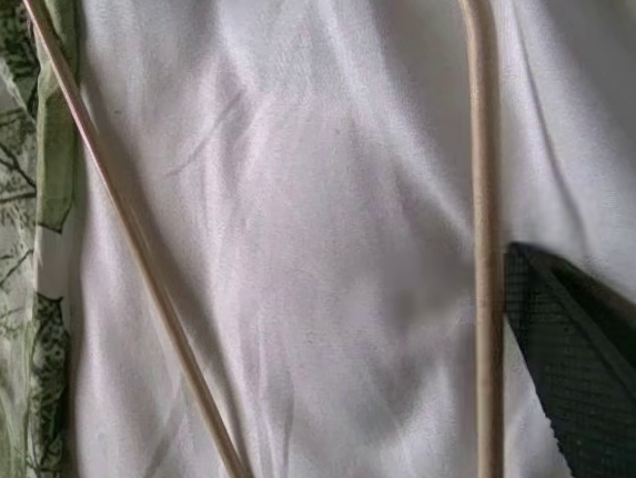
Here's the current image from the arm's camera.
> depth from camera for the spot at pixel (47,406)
roughly 0.213 m
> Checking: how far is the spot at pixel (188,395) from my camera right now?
roughly 0.179 m
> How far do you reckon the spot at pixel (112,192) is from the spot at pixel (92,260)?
roughly 0.027 m
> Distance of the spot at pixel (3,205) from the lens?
roughly 0.217 m
